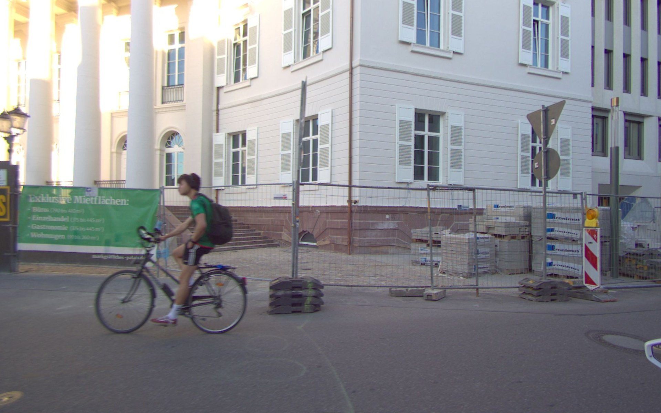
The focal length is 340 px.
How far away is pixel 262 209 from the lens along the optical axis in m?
15.7

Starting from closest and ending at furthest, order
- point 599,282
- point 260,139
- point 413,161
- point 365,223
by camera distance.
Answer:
point 599,282, point 365,223, point 413,161, point 260,139

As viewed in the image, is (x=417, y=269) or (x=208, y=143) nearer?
(x=417, y=269)

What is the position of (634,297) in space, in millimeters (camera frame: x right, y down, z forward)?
(5443, 1539, 6125)

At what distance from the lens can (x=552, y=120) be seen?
6.26 meters

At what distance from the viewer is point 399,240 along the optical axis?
41.0 ft

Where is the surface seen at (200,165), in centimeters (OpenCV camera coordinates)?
(-655, -207, 1681)

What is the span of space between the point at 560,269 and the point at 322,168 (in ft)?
27.0

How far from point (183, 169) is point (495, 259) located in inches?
574

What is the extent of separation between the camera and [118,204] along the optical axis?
25.6 ft

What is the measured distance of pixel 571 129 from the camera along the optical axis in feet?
49.9

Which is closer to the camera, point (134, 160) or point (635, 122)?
point (134, 160)

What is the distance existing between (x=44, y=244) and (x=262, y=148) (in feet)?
29.9

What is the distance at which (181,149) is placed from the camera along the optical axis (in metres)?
17.1

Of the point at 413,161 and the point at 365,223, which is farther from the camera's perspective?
the point at 413,161

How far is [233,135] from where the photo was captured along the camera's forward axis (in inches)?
694

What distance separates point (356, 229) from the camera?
39.6 feet

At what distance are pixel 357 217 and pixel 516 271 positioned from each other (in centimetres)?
522

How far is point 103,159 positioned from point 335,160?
547 inches

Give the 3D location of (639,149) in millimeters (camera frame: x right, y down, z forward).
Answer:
(15928, -2970, 17647)

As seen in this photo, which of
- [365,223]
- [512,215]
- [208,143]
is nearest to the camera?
[512,215]

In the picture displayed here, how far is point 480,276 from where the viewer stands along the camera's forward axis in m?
8.11

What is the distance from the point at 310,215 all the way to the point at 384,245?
3.30m
